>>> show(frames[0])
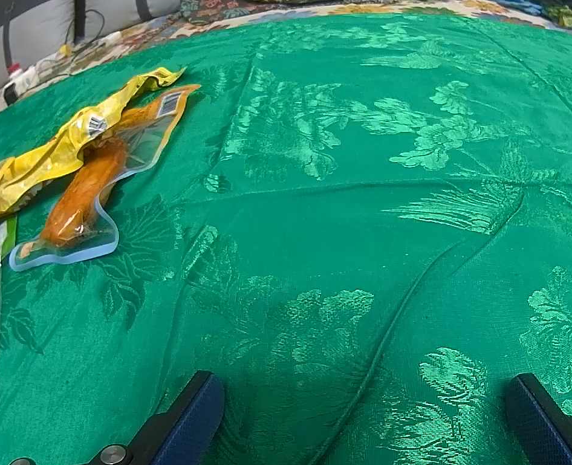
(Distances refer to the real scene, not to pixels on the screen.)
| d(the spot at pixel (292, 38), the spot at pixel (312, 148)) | 0.229m. |
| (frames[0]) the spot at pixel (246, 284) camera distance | 0.148m. |
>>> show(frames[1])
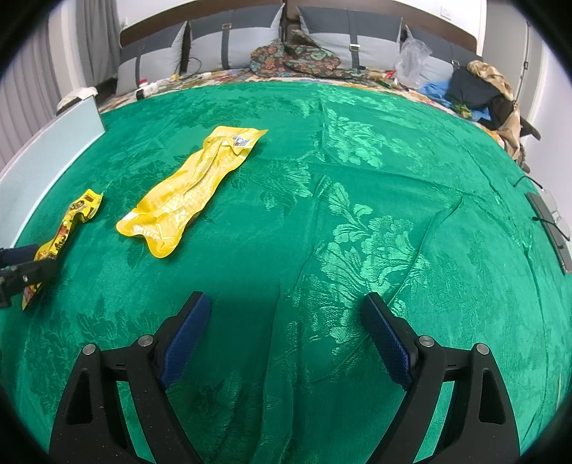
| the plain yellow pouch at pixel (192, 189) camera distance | 0.151m. |
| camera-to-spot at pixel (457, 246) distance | 0.134m. |
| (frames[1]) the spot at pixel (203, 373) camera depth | 0.090m. |
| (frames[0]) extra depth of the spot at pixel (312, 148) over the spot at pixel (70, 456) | 0.099m. |
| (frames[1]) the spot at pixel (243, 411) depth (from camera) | 0.079m. |
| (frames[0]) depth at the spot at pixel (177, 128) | 0.254m. |
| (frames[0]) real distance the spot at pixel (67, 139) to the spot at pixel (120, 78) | 0.217m. |
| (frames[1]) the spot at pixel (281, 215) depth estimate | 0.151m. |
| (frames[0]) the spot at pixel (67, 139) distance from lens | 0.207m. |
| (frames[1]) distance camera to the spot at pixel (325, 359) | 0.096m. |
